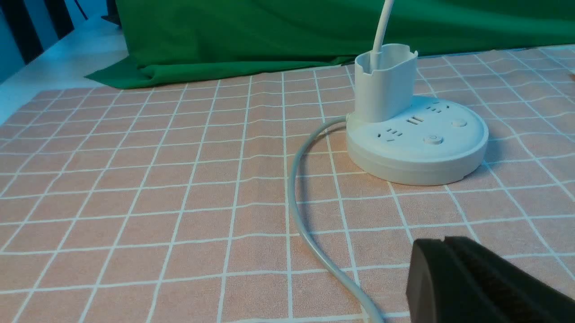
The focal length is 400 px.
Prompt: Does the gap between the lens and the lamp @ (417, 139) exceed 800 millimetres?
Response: no

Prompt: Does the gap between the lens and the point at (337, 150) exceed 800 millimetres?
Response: no

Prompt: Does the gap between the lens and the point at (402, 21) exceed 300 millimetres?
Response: yes

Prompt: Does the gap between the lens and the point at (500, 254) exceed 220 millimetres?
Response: yes

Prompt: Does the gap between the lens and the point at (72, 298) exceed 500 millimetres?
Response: no

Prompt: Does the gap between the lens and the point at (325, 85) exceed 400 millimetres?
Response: yes

